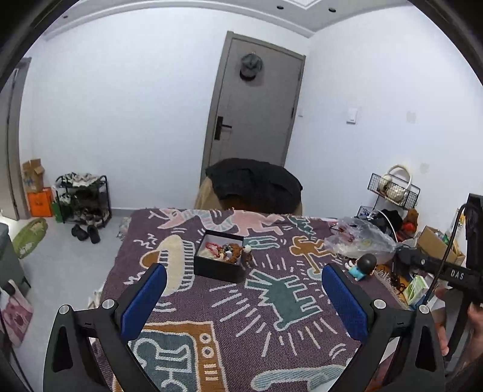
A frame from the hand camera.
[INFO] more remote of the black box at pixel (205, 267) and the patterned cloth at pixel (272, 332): black box
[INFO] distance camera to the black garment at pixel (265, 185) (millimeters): 899
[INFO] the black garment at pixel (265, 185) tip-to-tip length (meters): 0.49
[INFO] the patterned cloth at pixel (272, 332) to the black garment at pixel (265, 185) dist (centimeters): 70
